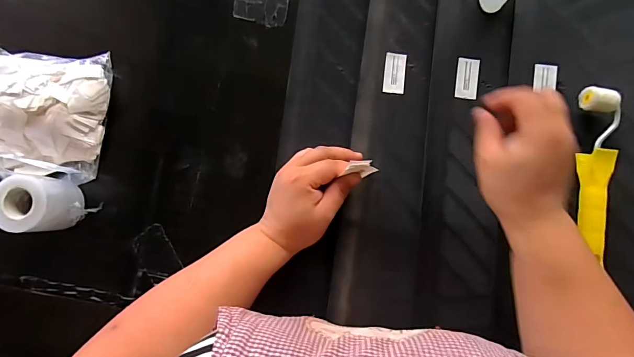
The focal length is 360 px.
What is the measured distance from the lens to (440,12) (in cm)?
46.0

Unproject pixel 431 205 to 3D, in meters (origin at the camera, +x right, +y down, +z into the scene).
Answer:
(0.136, 0.032, 0.430)

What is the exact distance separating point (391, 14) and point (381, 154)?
0.592 feet

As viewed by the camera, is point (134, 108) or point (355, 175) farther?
point (134, 108)

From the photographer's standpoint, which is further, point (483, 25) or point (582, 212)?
point (483, 25)

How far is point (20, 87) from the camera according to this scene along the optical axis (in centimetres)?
44.1

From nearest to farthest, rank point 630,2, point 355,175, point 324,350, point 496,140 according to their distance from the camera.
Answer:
point 324,350 < point 496,140 < point 355,175 < point 630,2

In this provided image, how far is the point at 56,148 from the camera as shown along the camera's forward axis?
44.9 cm

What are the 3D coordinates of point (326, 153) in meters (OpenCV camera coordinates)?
(0.011, -0.028, 0.404)

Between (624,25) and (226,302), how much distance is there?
563 mm

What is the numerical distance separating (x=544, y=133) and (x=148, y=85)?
459 millimetres

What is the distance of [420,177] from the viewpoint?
0.43 m

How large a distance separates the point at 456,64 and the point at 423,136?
102 millimetres

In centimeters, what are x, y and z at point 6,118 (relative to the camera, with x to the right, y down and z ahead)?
(-37.0, -7.2, 43.2)

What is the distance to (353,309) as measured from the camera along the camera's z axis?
1.369ft

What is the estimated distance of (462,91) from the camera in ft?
1.47

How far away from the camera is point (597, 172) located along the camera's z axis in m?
0.40

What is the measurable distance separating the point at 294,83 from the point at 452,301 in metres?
0.32

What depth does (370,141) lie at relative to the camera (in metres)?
0.45

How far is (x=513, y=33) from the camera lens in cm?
45.1

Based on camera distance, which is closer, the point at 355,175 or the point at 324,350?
the point at 324,350

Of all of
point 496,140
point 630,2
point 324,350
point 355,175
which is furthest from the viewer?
point 630,2

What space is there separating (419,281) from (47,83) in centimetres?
50.3
